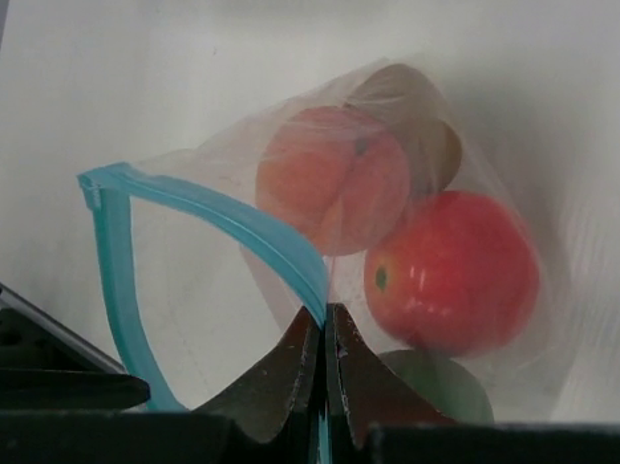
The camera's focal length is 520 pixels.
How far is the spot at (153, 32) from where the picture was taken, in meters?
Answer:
Approximately 0.455m.
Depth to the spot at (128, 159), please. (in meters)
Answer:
Close to 0.464m.
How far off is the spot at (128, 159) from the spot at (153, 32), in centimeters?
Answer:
11.1cm
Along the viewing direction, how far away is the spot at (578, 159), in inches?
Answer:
Roughly 10.0in.
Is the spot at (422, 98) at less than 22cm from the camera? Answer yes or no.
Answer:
no
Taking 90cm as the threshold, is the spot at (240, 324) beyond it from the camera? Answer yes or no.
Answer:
no
